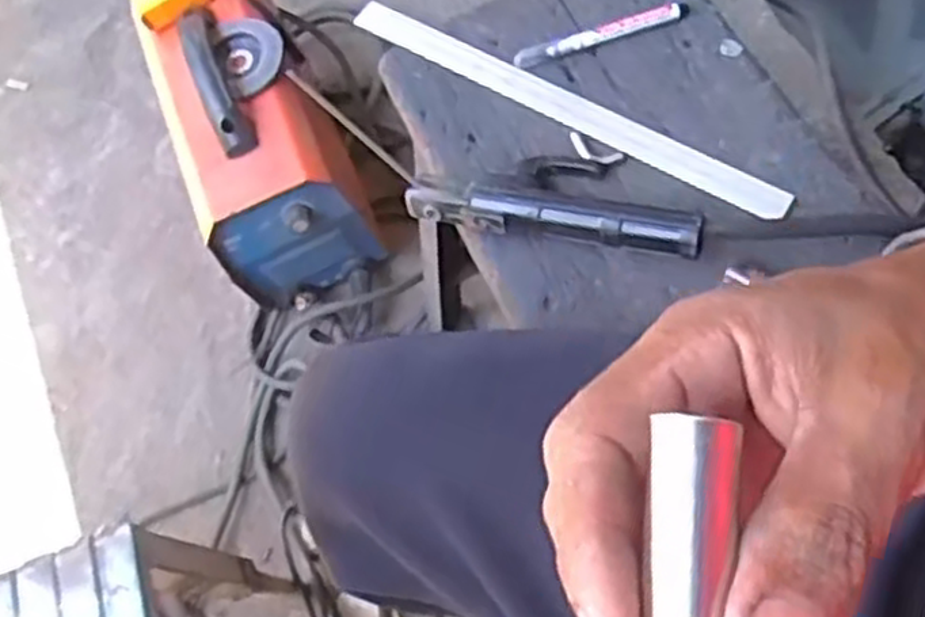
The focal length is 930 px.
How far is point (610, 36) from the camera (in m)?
0.688
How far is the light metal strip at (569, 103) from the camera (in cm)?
67.6
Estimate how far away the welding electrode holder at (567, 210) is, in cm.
61.9
